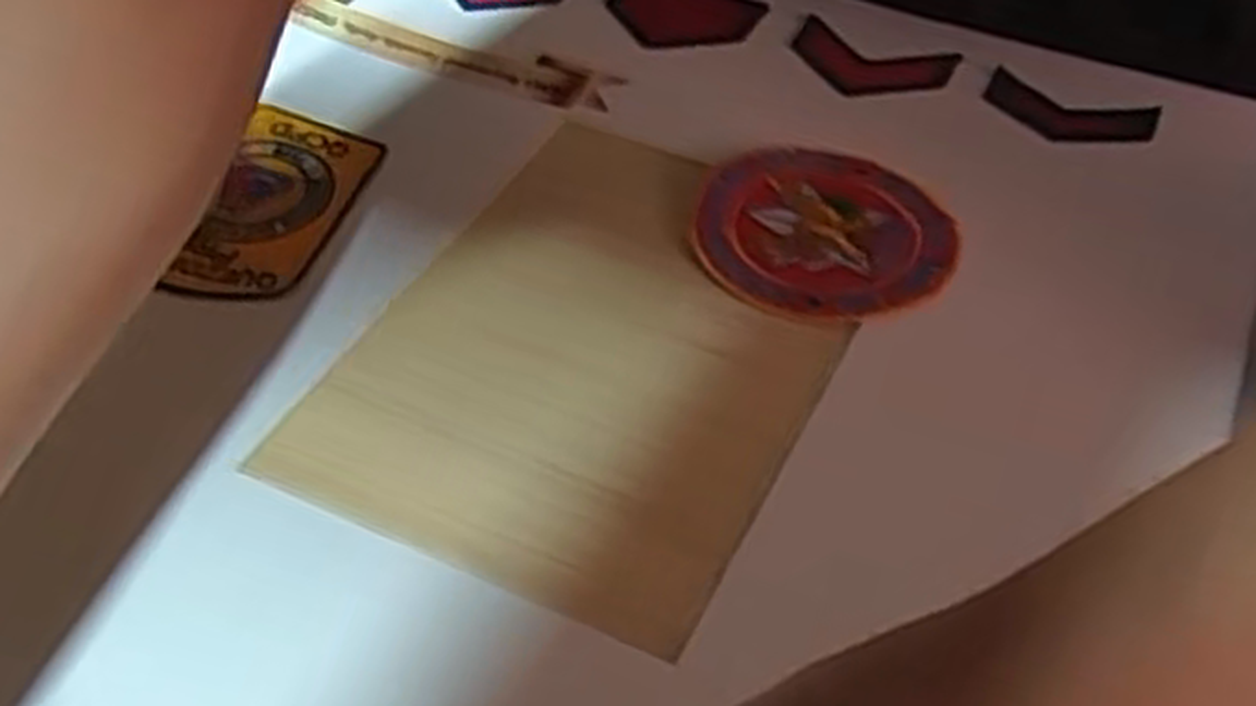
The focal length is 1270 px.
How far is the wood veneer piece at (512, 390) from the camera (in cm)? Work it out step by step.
Edges: (679, 155), (456, 566)
Real span ≈ 14.9 cm
Apparent span = √((679 − 456)² + (566 − 155)²) = 468 px
Depth = focal length × real span ÷ apparent span = 1270 × 14.9 ÷ 468 = 40.4 cm
